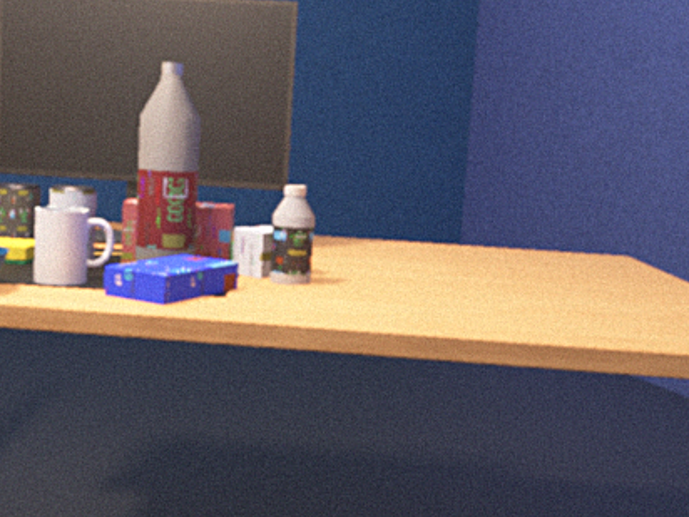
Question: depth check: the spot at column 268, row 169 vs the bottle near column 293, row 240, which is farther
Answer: The spot at column 268, row 169.

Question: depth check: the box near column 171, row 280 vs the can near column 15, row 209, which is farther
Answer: The can.

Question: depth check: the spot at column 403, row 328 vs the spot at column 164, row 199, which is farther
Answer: The spot at column 164, row 199.

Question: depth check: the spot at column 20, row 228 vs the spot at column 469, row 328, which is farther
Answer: The spot at column 20, row 228.

